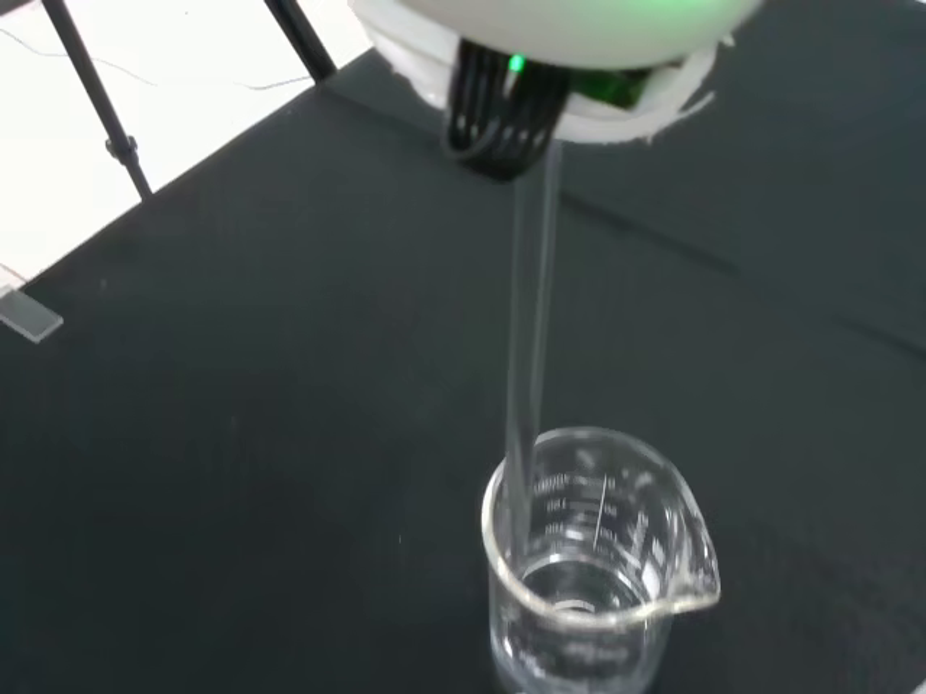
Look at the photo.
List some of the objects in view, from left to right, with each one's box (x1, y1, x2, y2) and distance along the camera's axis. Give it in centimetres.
- black tripod: [43, 0, 336, 200], 62.2 cm
- clear glass beaker: [482, 428, 721, 694], 33.1 cm

